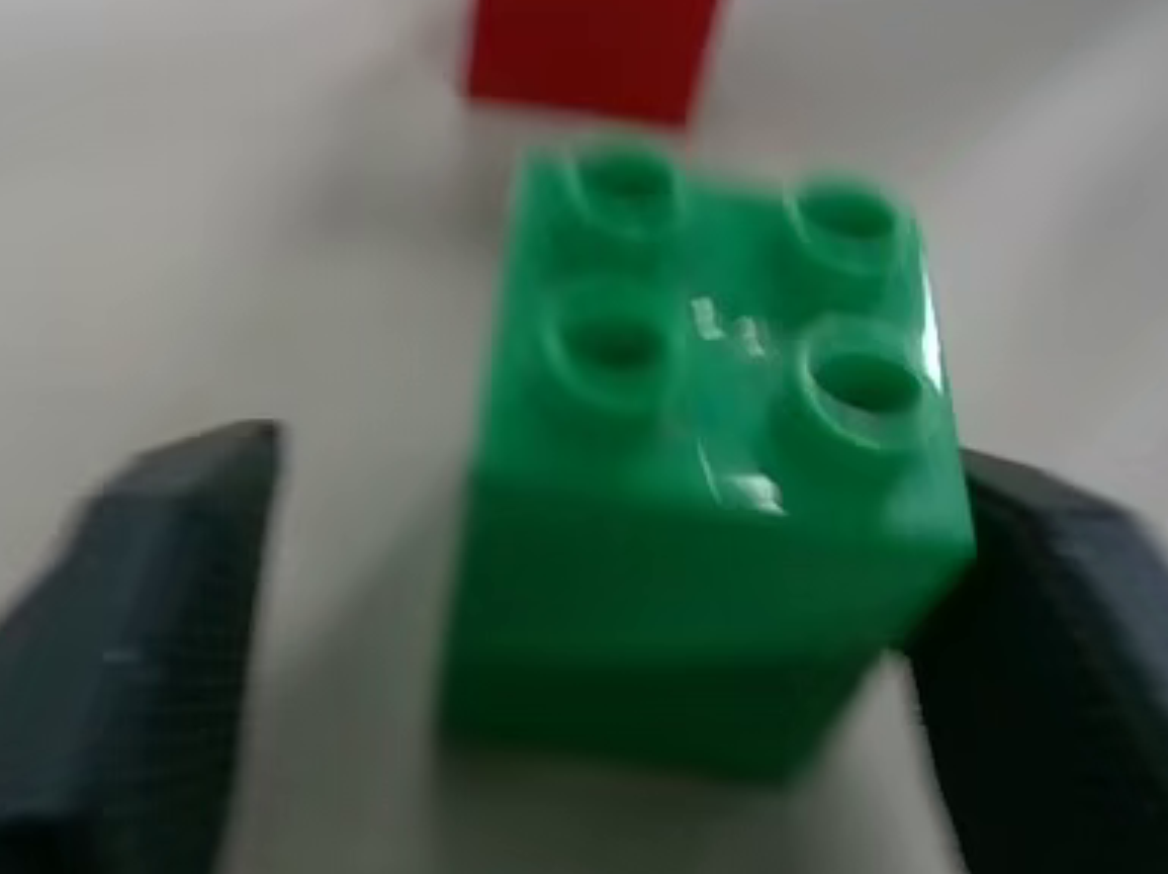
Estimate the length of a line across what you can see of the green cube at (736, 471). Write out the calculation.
Physical size ≈ 3.3 cm
Edge pixels: (478, 434), (970, 506)
Size in the image = √((970 − 478)² + (506 − 434)²) = 497 px
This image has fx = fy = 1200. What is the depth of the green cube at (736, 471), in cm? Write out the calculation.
Distance = focal length × physical size ÷ size in the image = 1200 × 3.3 ÷ 497 = 8.0 cm
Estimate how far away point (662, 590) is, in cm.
8.3
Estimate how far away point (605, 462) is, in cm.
7.8
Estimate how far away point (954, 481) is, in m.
0.08
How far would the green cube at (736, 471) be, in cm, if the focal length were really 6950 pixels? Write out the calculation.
Distance = focal length × physical size ÷ size in the image = 6950 × 3.3 ÷ 497 = 46.1 cm
